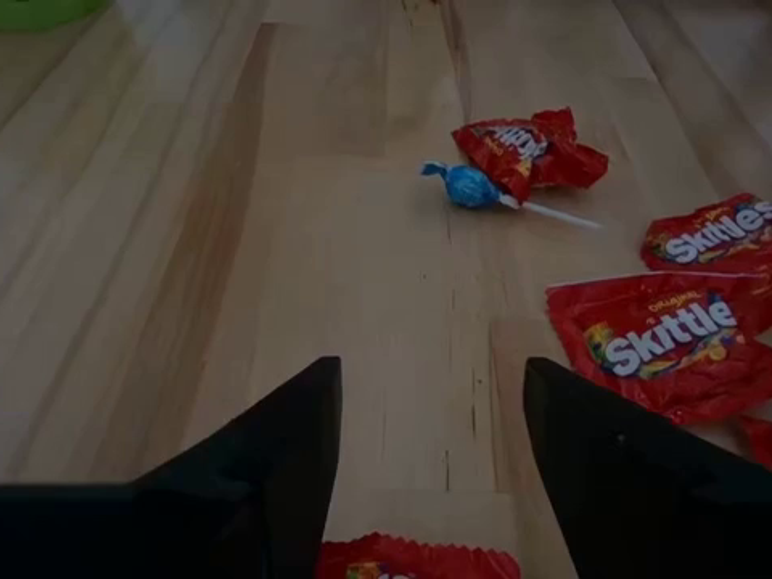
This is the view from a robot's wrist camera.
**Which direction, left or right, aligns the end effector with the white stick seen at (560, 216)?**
The lateral correction needed for the white stick seen at (560, 216) is to the right.

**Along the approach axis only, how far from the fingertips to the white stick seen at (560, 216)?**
Ignoring sideways offset, the white stick seen at (560, 216) is ahead of the fingertips along the approach axis by 16.1 cm.

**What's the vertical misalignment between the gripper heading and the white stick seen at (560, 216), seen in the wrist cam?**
The vertical component of the white stick seen at (560, 216)'s offset from the gripper axis, in the wrist image, is 0.4 cm up.

